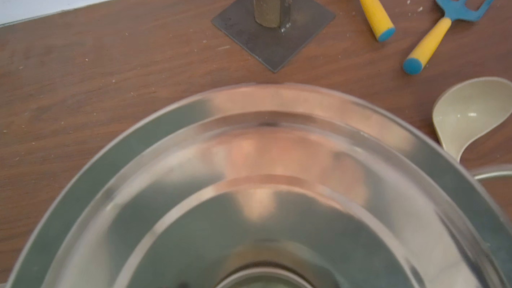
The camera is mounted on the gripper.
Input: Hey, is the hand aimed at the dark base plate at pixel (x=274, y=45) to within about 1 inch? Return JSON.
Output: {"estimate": false}
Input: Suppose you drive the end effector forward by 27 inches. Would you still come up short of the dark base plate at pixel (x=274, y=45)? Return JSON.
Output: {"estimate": false}
